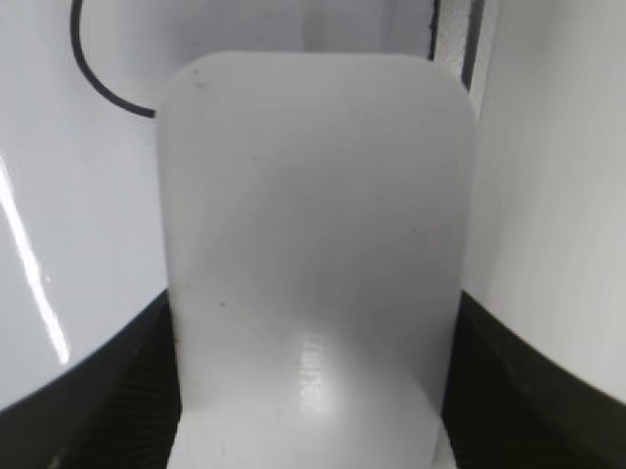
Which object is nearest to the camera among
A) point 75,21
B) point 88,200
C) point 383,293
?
point 383,293

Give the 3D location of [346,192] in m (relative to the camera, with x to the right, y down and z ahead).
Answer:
(0.006, -0.004, 0.091)

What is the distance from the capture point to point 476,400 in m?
0.088

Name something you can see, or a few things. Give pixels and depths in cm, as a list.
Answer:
- eraser [314,226]: 9.2 cm

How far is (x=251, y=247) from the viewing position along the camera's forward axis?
93 millimetres

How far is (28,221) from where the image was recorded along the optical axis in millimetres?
173

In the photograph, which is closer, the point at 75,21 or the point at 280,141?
the point at 280,141

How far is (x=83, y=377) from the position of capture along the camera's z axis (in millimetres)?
80

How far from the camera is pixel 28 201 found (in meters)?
0.169

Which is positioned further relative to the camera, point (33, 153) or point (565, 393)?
point (33, 153)

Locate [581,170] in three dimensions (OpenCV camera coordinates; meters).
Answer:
(0.099, -0.017, 0.180)

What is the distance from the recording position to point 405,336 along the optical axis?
101mm

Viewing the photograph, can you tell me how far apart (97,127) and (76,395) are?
10.6 cm

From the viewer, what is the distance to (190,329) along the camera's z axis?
0.328 feet

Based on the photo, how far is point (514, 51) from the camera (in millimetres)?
158

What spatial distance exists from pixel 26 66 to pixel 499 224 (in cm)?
17.3

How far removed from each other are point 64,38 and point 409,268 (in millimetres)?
123

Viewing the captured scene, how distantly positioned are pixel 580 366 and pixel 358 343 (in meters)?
0.179
